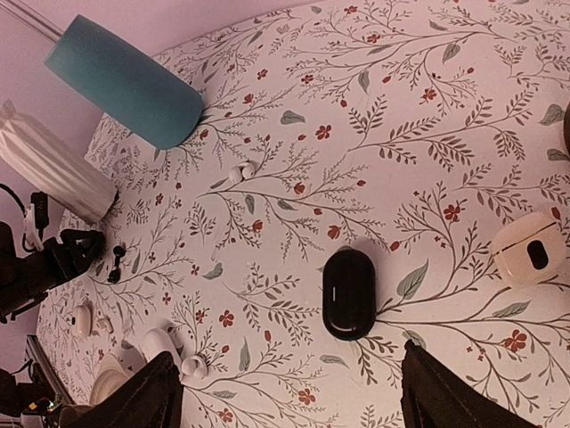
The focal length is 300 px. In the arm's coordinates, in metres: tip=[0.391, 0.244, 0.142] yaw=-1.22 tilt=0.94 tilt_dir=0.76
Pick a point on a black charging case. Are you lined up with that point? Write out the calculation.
Black charging case: pixel (349, 274)
Going straight down, the gripper lands at: (377, 344)
Gap right in the image: about -0.012 m
Gap up in the image: about 0.051 m
Image right, in the arm's axes = (cos(yaw), sin(yaw)) = (cos(-1.22), sin(-1.22)) = (0.344, -0.939)
Image up, in the arm's axes = (-sin(yaw), cos(yaw)) = (0.939, 0.344)
Move = gap right * image right + gap up * image up = -0.012 * (0.344, -0.939) + 0.051 * (0.939, 0.344) = (0.044, 0.029) m
Goal = tip + move = (0.391, 0.244) + (0.044, 0.029) = (0.435, 0.273) m
Distance to move = sqrt(0.044^2 + 0.029^2) = 0.053 m
Lined up (within 0.02 m)? 0.053 >= 0.02, so no
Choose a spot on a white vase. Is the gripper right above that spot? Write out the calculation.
White vase: pixel (30, 147)
Going straight down, the gripper lands at: (377, 344)
Gap right in the image: about -0.370 m
Gap up in the image: about 0.217 m
Image right, in the arm's axes = (cos(yaw), sin(yaw)) = (cos(-1.22), sin(-1.22)) = (0.344, -0.939)
Image up, in the arm's axes = (-sin(yaw), cos(yaw)) = (0.939, 0.344)
Move = gap right * image right + gap up * image up = -0.370 * (0.344, -0.939) + 0.217 * (0.939, 0.344) = (0.076, 0.422) m
Goal = tip + move = (0.391, 0.244) + (0.076, 0.422) = (0.467, 0.666) m
Distance to move = sqrt(0.076^2 + 0.422^2) = 0.429 m
Lined up (within 0.02 m)? 0.429 >= 0.02, so no
